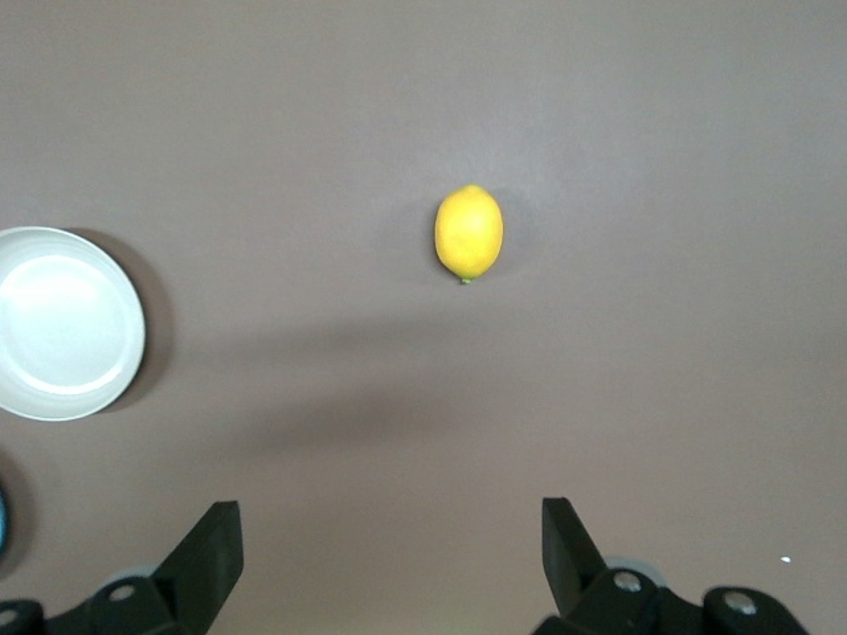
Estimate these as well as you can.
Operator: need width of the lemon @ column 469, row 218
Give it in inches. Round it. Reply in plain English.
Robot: A grasp on the lemon @ column 469, row 218 requires a jaw opening of about 3 in.
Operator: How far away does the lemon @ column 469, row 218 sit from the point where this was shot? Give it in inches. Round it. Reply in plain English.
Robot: The camera sees the lemon @ column 469, row 218 at a depth of 18 in.
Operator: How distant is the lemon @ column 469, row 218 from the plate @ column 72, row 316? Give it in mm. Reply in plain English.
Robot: A straight line from the plate @ column 72, row 316 to the lemon @ column 469, row 218 would be 420 mm long.
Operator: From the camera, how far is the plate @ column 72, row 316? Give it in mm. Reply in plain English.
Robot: From the lens, the plate @ column 72, row 316 is about 526 mm away.
